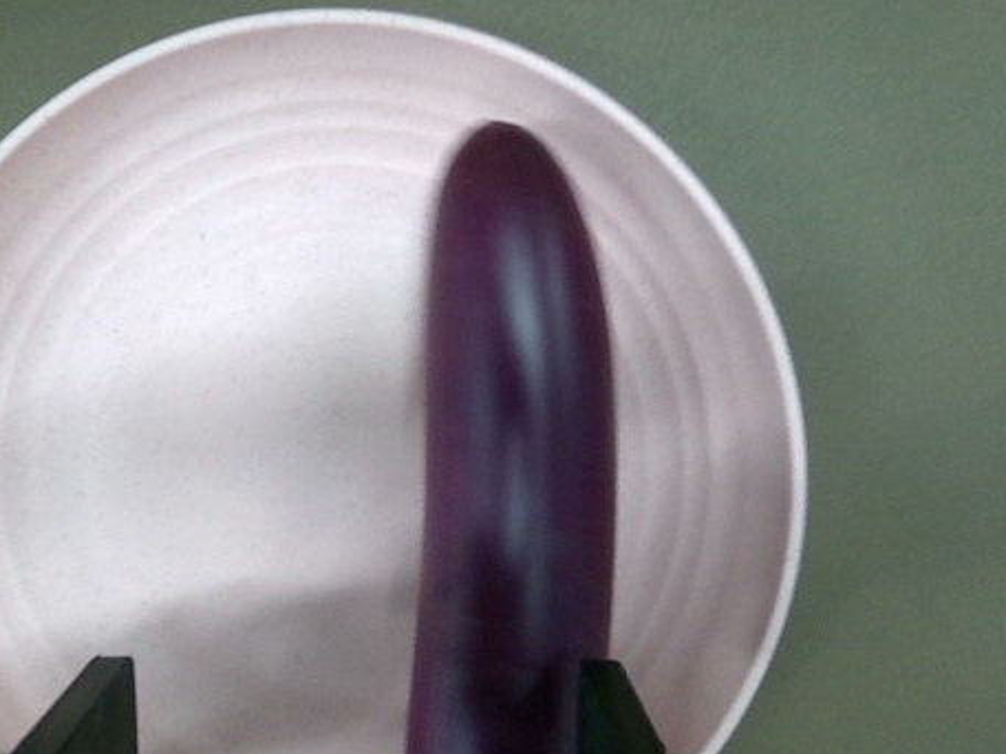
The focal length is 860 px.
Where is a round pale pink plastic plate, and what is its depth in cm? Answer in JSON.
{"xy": [144, 408], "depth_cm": 19.6}
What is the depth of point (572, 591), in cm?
15.3
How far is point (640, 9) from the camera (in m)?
0.200
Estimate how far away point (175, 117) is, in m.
0.187
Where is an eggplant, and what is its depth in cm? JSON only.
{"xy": [521, 431], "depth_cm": 15.2}
